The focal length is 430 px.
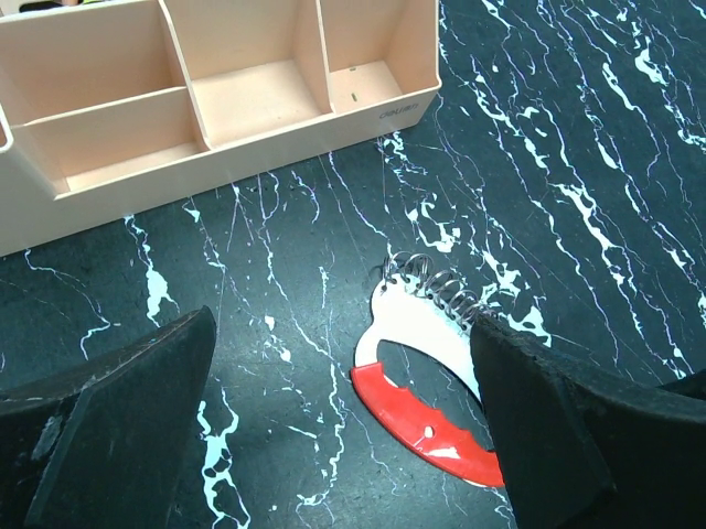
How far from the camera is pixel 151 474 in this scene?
10.2 centimetres

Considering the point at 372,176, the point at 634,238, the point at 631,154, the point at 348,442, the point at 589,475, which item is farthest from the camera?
the point at 631,154

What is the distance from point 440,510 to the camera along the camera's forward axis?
0.824 feet

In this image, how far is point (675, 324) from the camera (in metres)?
0.330

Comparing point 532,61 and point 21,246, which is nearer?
point 21,246

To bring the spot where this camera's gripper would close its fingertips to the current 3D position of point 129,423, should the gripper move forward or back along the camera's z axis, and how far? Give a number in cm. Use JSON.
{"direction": "back", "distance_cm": 5.8}

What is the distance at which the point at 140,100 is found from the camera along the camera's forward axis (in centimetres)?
21.9

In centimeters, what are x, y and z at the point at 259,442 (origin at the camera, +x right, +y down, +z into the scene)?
(-4.8, 9.8, 24.0)

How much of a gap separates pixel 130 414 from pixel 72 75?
205 millimetres

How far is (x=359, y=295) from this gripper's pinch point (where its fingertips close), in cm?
13.0

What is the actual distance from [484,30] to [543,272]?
223 mm

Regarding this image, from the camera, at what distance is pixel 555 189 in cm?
34.2

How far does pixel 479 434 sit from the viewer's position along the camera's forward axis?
0.884 ft

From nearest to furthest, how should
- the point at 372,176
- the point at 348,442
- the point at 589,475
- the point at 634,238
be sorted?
the point at 589,475 < the point at 348,442 < the point at 372,176 < the point at 634,238

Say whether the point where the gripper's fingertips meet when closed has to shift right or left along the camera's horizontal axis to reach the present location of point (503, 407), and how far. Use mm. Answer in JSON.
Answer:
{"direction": "right", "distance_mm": 44}

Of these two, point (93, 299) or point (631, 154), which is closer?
point (93, 299)

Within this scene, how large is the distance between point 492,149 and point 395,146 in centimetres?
8.1

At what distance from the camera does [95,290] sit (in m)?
0.244

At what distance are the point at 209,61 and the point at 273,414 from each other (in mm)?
211

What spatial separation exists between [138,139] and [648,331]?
375 millimetres

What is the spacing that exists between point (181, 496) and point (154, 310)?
0.332 ft

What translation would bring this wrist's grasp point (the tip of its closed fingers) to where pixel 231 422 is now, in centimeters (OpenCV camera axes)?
(-6.2, 6.8, 9.1)

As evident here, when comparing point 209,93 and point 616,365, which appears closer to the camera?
point 209,93

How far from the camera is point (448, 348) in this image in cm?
28.0

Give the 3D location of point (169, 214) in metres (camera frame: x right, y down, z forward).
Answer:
(-0.109, -0.033, 0.266)

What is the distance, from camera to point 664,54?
1.394 ft

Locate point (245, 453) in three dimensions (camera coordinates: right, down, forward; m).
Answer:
(-0.055, 0.103, 0.237)
